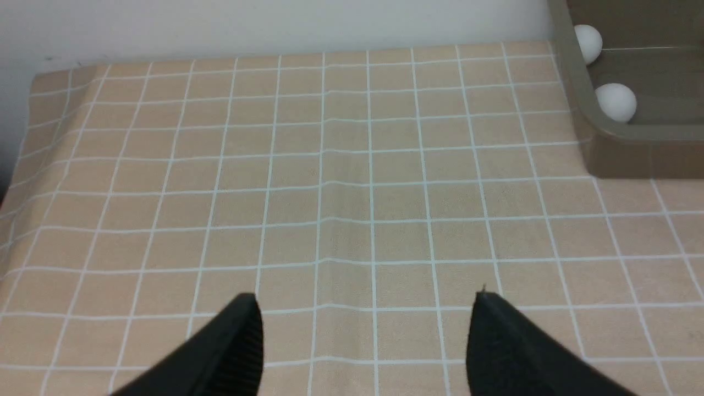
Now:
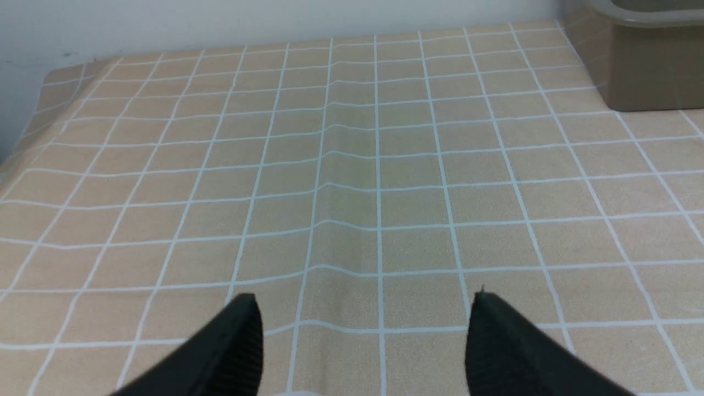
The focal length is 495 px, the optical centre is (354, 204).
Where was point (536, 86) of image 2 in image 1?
[522, 138]
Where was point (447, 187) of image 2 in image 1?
[435, 263]
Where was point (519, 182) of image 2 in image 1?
[498, 261]
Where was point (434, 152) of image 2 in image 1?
[424, 218]
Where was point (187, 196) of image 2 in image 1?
[197, 262]
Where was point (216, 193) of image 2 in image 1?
[224, 260]
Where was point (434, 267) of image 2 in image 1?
[421, 355]
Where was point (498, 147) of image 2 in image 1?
[482, 216]
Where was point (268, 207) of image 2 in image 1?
[273, 279]
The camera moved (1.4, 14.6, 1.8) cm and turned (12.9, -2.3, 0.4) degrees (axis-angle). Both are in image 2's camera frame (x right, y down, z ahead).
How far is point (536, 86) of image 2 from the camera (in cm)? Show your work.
In image 1: (522, 138)
Lens distortion: small
Without the rotation = (522, 138) rotated by (-12.9, 2.3, -0.4) degrees = (544, 249)
Disparity in y = 249 - 86 = 163 px
Pixels from centre = 249 - 204 = 45 px
Depth = (focal length * move down - pixels from centre * move ahead) / disparity = (495 * 14.6 - 45 * 1.8) / 163 = (7227 - 81) / 163 = 7146 / 163 = 43.8 cm
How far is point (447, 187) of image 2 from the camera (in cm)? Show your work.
In image 1: (435, 263)
Lens distortion: small
Without the rotation = (435, 263) rotated by (-12.9, 2.3, -0.4) degrees = (462, 381)
Disparity in y = 381 - 187 = 194 px
Pixels from centre = 381 - 204 = 177 px
Depth = (focal length * move down - pixels from centre * move ahead) / disparity = (495 * 14.6 - 177 * 1.8) / 194 = (7227 - 318.6) / 194 = 6908.4 / 194 = 35.6 cm
